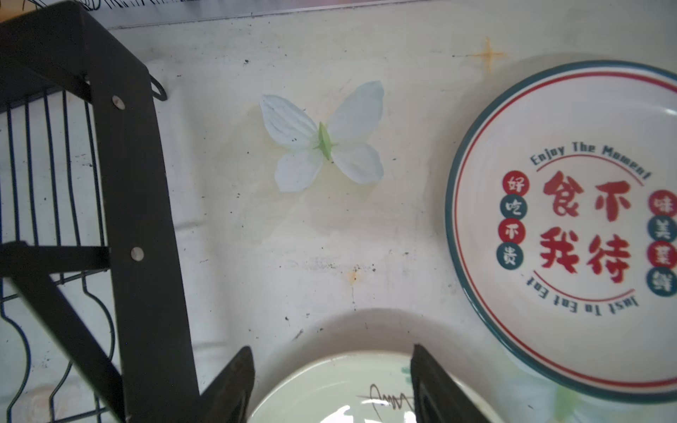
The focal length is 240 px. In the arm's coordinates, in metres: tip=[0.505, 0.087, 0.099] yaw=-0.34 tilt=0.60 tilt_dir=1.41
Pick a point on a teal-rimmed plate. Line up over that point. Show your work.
Teal-rimmed plate: at (571, 226)
Where the gripper would land: (342, 310)
Offset right in the picture: about 0.162 m
Offset up in the picture: about 0.057 m
Picture right, in the arm's axes = (cos(yaw), sin(yaw)) = (cos(-0.34), sin(-0.34)) = (0.943, -0.333)
Picture up, in the arm's axes = (-sin(yaw), cos(yaw)) = (0.333, 0.943)
Move = offset right * picture right + offset up * picture up = 0.162 * (0.943, -0.333) + 0.057 * (0.333, 0.943) = (0.172, 0.000) m
Target = tip + move = (0.505, 0.087) + (0.172, 0.000) = (0.677, 0.087) m
Distance to move = sqrt(0.172^2 + 0.000^2) = 0.172 m
Already lined up (within 0.02 m)? 0.172 >= 0.02, so no
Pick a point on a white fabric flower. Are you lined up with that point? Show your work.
White fabric flower: at (322, 139)
Where the gripper would land: (342, 310)
Offset right in the picture: about -0.016 m
Offset up in the picture: about 0.128 m
Picture right, in the arm's axes = (cos(yaw), sin(yaw)) = (cos(-0.34), sin(-0.34)) = (0.943, -0.333)
Picture up, in the arm's axes = (-sin(yaw), cos(yaw)) = (0.333, 0.943)
Move = offset right * picture right + offset up * picture up = -0.016 * (0.943, -0.333) + 0.128 * (0.333, 0.943) = (0.028, 0.126) m
Target = tip + move = (0.505, 0.087) + (0.028, 0.126) = (0.533, 0.213) m
Distance to move = sqrt(0.028^2 + 0.126^2) = 0.129 m
Lined up (within 0.02 m)? 0.129 >= 0.02, so no
